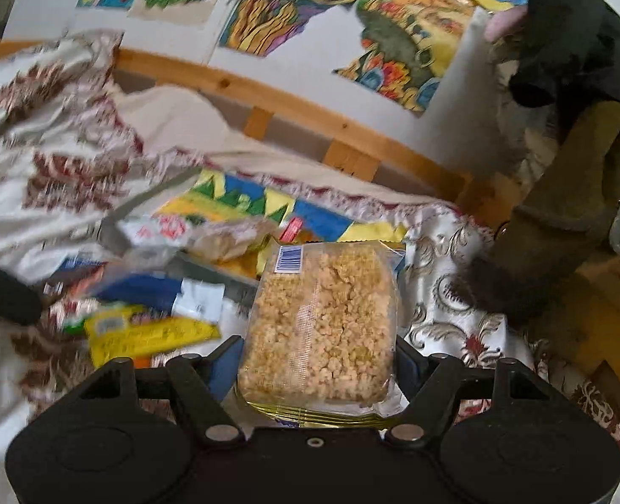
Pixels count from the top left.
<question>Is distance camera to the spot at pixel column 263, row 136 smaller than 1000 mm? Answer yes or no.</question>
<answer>yes</answer>
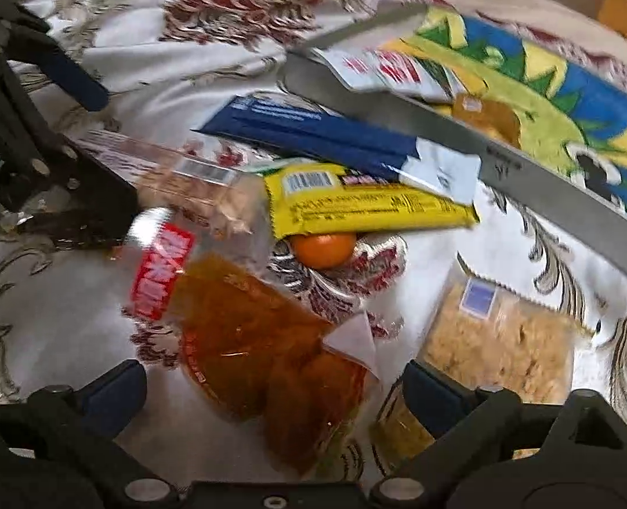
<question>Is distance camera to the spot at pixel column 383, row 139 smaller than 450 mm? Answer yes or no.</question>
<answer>yes</answer>
